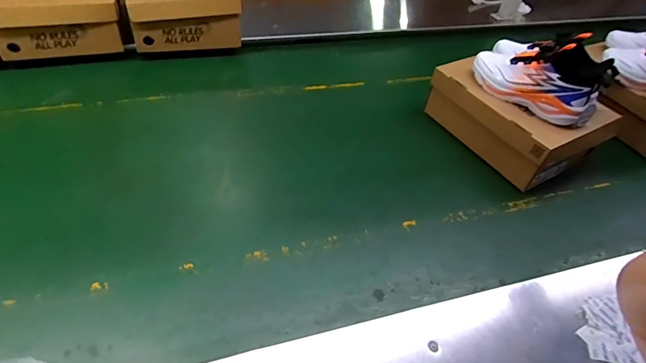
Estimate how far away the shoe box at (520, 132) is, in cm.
89.4
